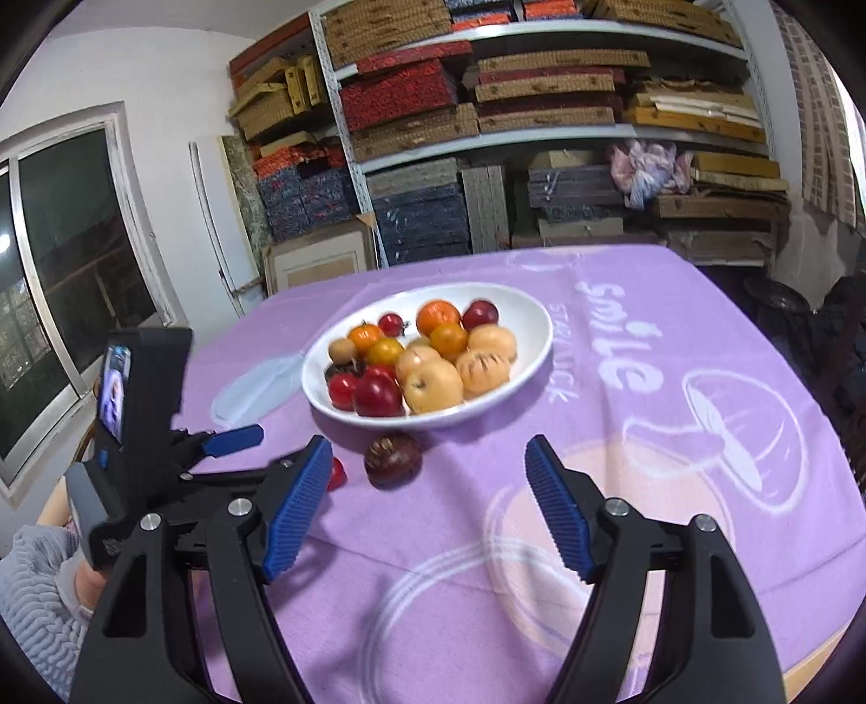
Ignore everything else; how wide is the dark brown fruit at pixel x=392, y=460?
4.1 cm

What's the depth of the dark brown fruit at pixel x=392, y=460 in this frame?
21.9 cm

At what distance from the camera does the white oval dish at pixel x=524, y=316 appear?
34.3 cm

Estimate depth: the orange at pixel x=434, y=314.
34.0 cm

